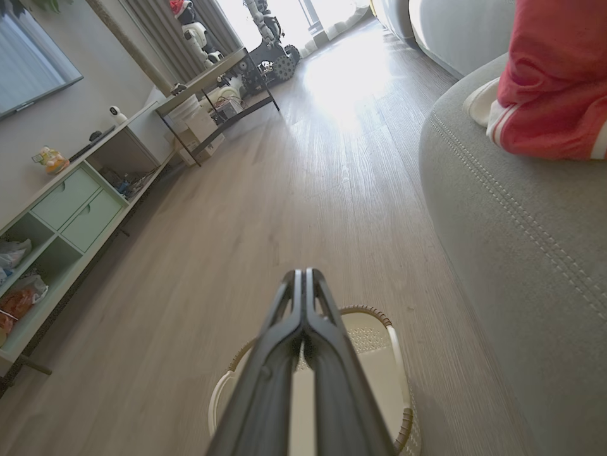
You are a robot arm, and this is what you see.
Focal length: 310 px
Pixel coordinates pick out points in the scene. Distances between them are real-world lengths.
Say how far point (138, 38) is from point (477, 78). A rough figure will do.
Answer:
143 inches.
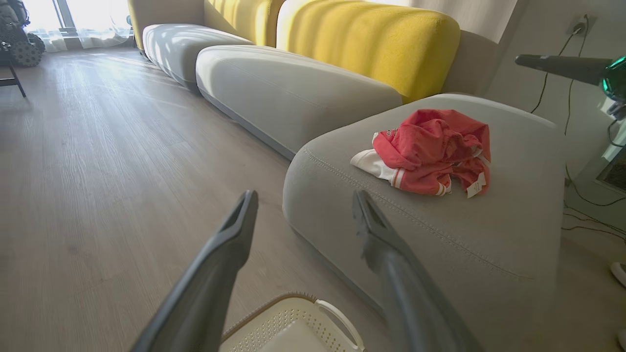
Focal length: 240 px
Say how far the seat at pixel (440, 235) is from point (190, 252). A rough figure will do.
Answer:
25 inches.
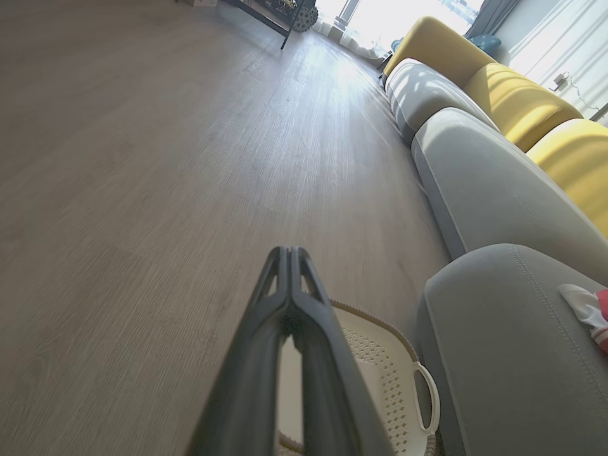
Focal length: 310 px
Say how far the basket at pixel (394, 386) is from point (233, 254). A rough figure will do.
Answer:
16 inches.
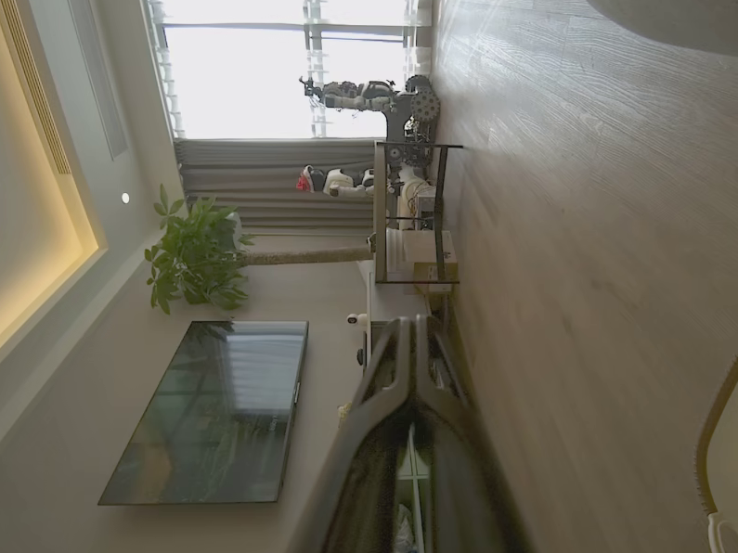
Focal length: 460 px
Say how far point (568, 367) is from point (130, 375). A rough figure will do.
Answer:
104 inches.
